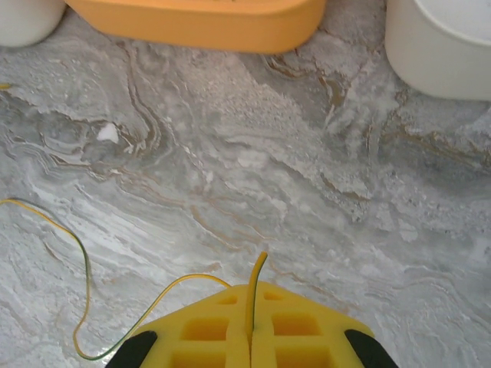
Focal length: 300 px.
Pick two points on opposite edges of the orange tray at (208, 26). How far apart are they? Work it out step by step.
Real size ≈ 19.3 cm
Edges: (93, 27), (317, 27)
Apparent size = 317 − 93 = 224 px
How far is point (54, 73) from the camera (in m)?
0.29
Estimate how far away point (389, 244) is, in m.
0.21
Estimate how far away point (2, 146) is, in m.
0.28
